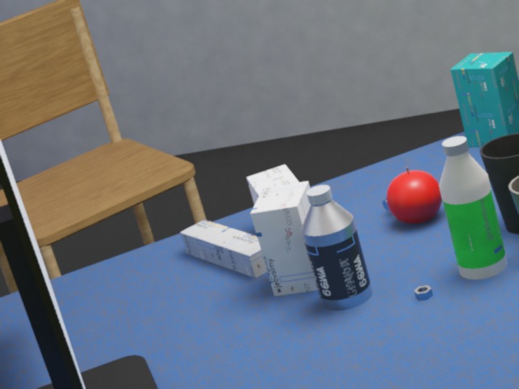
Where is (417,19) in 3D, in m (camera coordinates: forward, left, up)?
(4.555, -0.491, 0.547)

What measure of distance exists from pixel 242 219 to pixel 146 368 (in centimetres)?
44.7

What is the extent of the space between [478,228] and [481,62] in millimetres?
454

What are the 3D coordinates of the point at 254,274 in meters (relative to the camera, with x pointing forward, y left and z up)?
(1.992, 0.007, -0.109)

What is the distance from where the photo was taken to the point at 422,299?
180.3cm

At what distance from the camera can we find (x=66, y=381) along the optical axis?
169.9cm

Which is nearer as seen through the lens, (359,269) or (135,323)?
(359,269)

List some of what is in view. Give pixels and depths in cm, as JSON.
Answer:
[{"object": "nut", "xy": [423, 292], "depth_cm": 179.9}]

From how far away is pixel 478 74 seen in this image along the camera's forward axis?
7.077 ft

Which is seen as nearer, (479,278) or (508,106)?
(479,278)

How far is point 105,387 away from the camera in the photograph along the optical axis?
5.877 feet

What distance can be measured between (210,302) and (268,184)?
0.208 m

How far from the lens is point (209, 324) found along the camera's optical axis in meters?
1.900

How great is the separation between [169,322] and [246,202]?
8.049 feet

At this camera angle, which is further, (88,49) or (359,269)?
(88,49)

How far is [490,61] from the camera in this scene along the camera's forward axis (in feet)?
7.111

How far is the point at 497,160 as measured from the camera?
185.6 centimetres

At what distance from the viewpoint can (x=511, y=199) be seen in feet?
6.167
